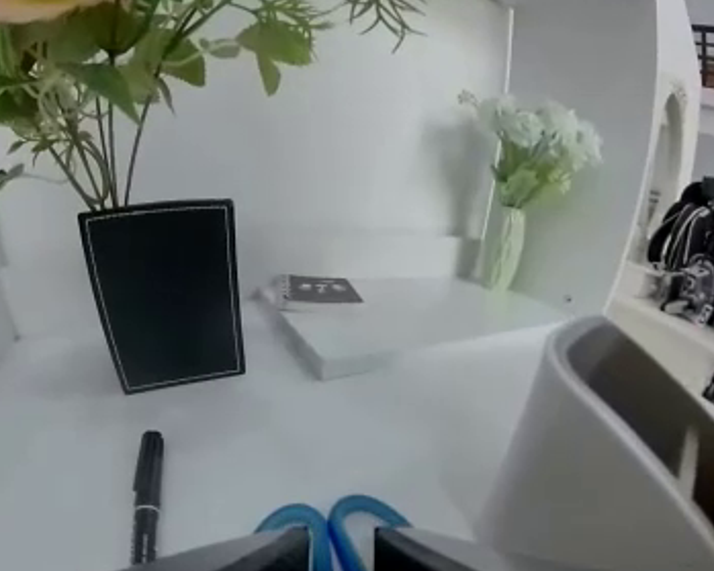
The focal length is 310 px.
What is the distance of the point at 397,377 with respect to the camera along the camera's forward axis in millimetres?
222

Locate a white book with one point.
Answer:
(363, 314)

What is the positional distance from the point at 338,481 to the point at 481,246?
476mm

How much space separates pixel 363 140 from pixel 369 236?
0.419 ft

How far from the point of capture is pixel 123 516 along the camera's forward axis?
3.50 inches

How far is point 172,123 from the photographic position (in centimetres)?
30.3

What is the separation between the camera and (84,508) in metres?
0.087

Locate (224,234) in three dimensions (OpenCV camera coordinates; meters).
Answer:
(-0.077, -0.033, 0.179)

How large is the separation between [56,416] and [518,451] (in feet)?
0.855

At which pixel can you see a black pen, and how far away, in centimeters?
[144,492], 9.4 centimeters

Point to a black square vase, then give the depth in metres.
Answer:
(162,295), 0.169 metres

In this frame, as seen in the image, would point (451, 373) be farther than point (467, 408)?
Yes

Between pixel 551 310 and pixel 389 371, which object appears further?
pixel 551 310

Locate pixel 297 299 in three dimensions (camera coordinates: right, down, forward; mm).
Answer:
(-58, 13, 305)

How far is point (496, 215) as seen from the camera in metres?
0.471

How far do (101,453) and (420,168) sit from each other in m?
0.494

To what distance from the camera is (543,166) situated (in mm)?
374

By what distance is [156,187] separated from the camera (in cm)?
30.9

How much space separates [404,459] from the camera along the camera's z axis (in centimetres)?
14.6

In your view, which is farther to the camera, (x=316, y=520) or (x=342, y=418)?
(x=342, y=418)

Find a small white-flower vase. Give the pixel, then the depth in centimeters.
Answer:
[506, 222], 45.1 centimeters
